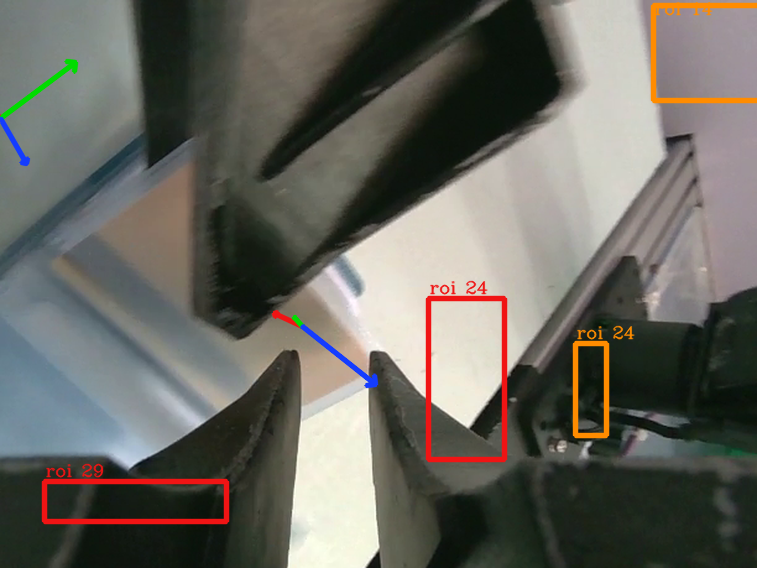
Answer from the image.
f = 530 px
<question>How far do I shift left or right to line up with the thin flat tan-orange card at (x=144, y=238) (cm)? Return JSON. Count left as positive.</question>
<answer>{"left_cm": 5.6}</answer>
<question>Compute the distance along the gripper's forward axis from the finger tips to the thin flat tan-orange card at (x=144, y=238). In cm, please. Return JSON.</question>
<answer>{"value_cm": 3.2}</answer>
